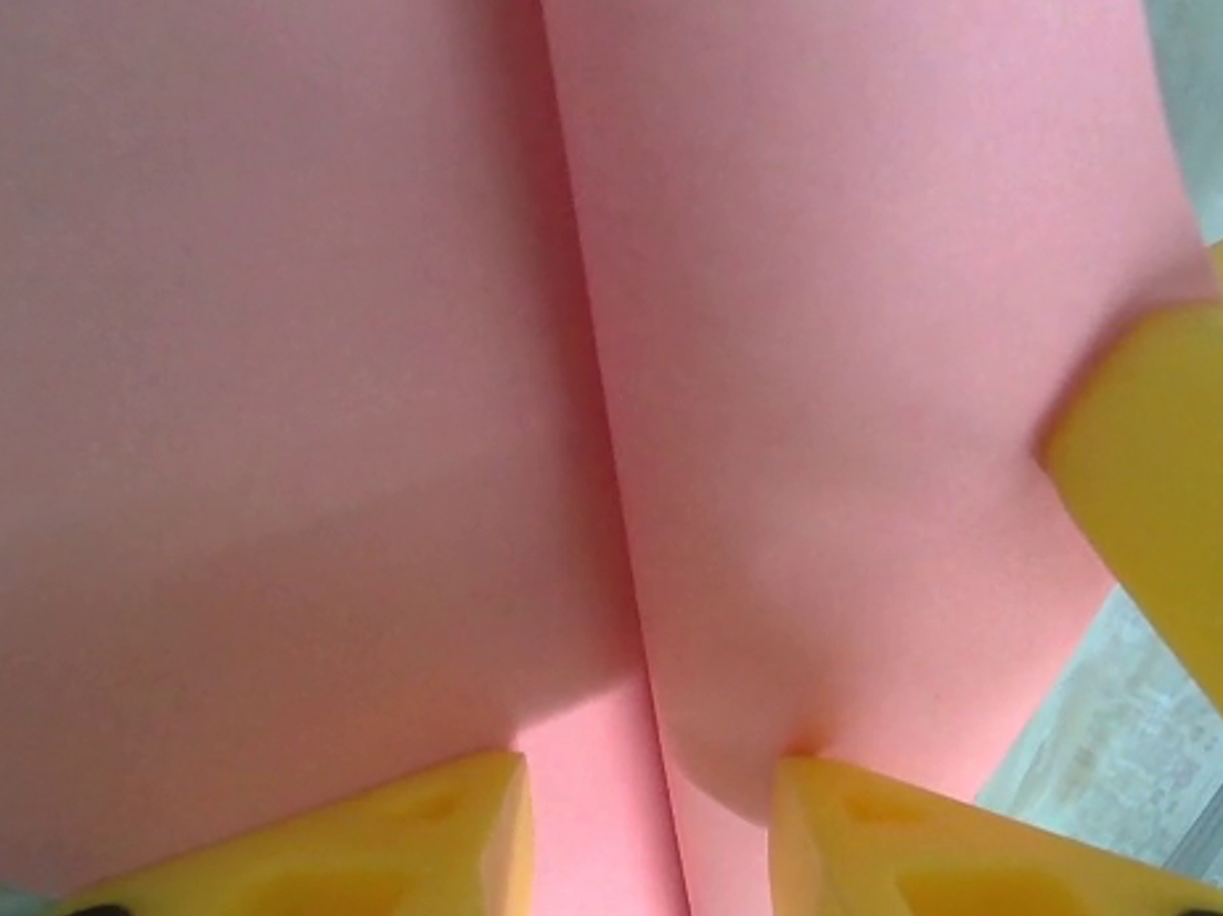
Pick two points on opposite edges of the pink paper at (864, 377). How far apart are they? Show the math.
True size: about 3.7 cm
Endpoints: (612, 417), (1098, 340)
Size in pixels = sqrt((1098 - 612)^2 + (417 - 340)^2) = 492 px
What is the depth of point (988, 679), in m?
0.094
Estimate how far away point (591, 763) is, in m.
0.097
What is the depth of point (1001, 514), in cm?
8.5
